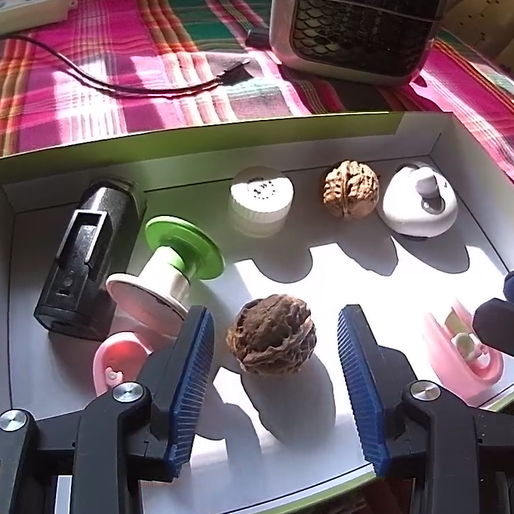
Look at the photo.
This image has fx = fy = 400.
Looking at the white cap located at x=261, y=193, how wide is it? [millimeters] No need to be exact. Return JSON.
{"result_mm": 25}

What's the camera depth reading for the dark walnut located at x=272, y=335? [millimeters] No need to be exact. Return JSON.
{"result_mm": 121}

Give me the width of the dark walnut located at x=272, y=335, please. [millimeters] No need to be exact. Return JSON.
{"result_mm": 29}

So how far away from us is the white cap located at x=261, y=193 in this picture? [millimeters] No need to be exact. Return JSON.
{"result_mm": 166}

